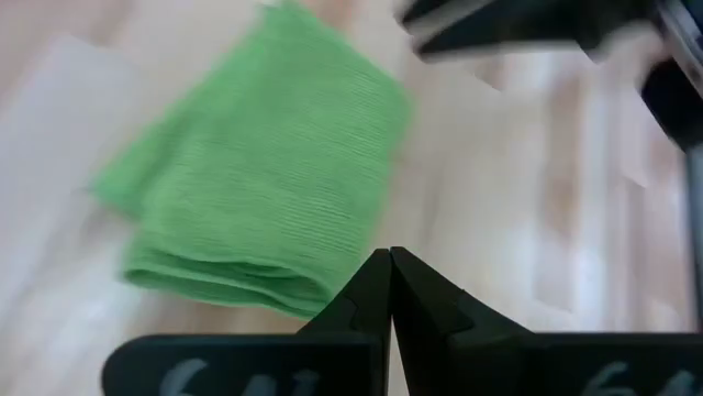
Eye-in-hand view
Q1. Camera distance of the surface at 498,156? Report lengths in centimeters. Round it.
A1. roughly 27 centimeters

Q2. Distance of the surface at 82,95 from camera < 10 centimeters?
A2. no

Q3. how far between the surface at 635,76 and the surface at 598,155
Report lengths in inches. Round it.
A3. roughly 5 inches

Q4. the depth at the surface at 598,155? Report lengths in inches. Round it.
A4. roughly 12 inches

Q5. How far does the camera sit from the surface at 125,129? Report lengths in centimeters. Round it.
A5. roughly 17 centimeters

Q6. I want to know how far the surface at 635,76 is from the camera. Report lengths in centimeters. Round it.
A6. roughly 38 centimeters

